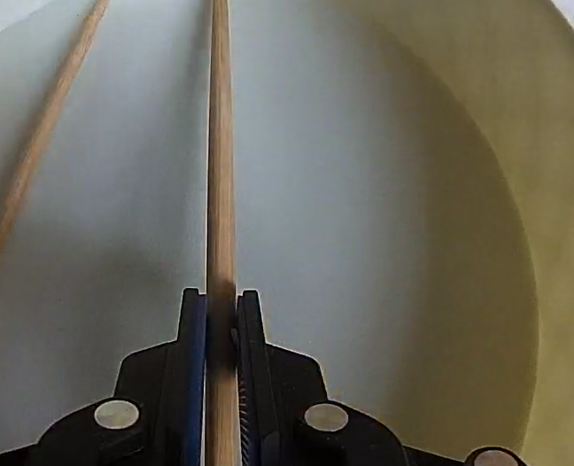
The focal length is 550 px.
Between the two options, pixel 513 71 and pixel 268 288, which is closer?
pixel 513 71

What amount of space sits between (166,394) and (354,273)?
0.252 ft

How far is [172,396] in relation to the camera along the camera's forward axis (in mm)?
86

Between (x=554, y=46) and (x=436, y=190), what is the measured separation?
5.8 centimetres

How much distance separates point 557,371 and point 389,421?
4.6cm

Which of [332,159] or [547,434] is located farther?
[332,159]

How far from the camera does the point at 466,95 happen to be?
0.152 meters

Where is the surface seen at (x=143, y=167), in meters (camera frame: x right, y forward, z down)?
(-0.046, 0.169, -0.021)

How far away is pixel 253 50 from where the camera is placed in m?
0.174

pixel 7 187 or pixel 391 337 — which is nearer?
pixel 391 337

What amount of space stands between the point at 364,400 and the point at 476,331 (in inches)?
1.38

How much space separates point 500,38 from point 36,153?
0.152 meters

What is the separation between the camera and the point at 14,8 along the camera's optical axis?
19.1 centimetres

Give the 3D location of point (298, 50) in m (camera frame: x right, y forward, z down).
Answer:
(0.005, 0.171, -0.059)

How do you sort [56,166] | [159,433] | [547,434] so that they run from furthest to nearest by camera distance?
[56,166], [547,434], [159,433]

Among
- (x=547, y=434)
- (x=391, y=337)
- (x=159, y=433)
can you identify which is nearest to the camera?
(x=159, y=433)

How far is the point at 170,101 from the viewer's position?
174 mm

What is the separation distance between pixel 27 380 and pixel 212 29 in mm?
131

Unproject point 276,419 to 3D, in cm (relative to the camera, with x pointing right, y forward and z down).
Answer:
(-0.1, 8.2, 2.9)

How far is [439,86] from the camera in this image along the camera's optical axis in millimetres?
160

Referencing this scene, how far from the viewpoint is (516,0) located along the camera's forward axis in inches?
4.31

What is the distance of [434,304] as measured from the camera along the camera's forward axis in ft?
0.475

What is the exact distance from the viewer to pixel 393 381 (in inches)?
5.54
